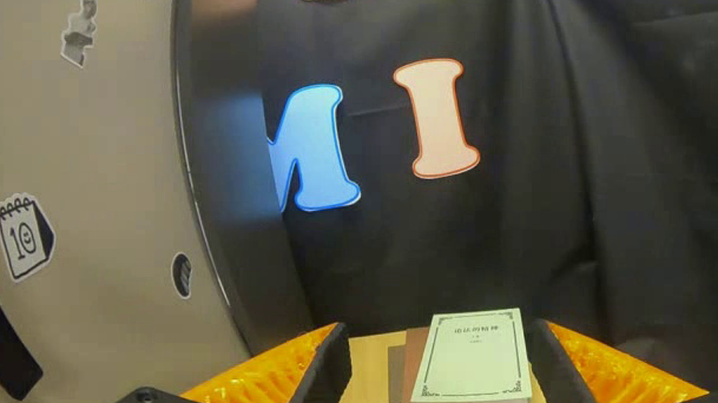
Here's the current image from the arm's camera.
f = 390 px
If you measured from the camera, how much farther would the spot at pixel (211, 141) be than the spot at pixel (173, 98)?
~59 millimetres.
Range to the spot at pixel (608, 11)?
~586 millimetres.
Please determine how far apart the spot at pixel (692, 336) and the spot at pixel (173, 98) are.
~1019 millimetres.
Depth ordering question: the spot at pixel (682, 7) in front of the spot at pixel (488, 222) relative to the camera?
Yep.
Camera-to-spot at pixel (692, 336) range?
~528 millimetres.
